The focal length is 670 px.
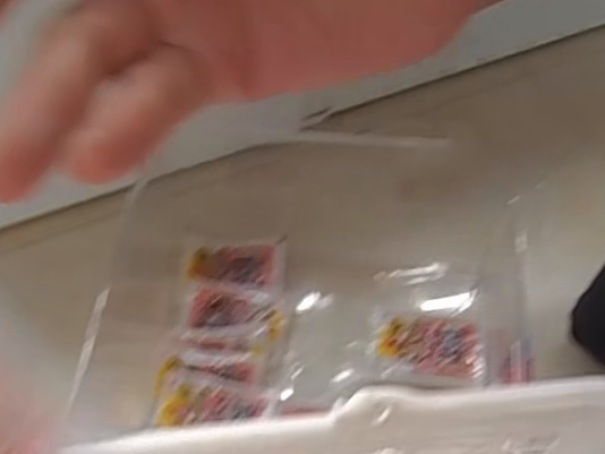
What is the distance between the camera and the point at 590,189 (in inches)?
25.68

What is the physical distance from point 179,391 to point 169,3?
1.322 ft

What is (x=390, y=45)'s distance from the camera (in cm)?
18.1

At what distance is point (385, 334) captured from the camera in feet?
1.83

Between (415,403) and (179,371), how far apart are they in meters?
0.27

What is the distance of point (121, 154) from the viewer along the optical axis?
127 millimetres

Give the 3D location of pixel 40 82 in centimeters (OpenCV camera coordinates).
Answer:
(-4.9, -2.7, 12.7)

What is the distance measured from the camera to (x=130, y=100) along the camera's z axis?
13.7 cm

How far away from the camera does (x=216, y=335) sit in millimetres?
543

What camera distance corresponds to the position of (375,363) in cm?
53.8

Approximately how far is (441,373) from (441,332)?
0.113 feet

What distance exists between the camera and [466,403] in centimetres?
29.5

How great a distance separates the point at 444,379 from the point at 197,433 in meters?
0.28

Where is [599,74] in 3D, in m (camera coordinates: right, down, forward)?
(0.295, -0.148, 0.719)

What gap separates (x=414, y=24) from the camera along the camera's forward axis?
0.18 m

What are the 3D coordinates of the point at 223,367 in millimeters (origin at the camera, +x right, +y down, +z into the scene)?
(-65, 115, 532)
